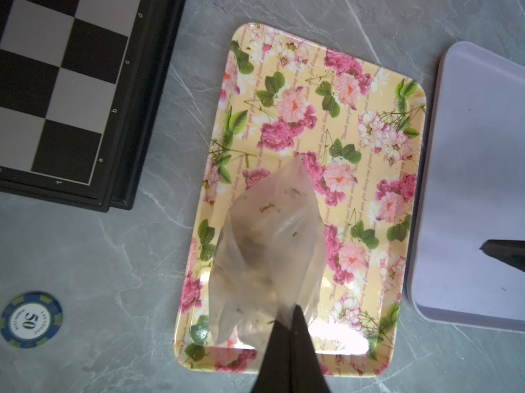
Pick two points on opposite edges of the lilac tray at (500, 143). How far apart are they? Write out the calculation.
True size ≈ 31.1 cm
Edges: (478, 326), (511, 61)
Apparent size = sqrt((511 - 478)^2 + (326 - 61)^2) = 267 px
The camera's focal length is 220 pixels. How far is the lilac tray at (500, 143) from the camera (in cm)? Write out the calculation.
Distance = focal length * true size / apparent size = 220 * 31.1 / 267 = 25.6 cm
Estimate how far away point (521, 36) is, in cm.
30.0
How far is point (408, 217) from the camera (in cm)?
23.8
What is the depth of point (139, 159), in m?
0.193
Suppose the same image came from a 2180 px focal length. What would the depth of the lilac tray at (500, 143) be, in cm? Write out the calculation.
Distance = focal length * true size / apparent size = 2180 * 31.1 / 267 = 253.9 cm
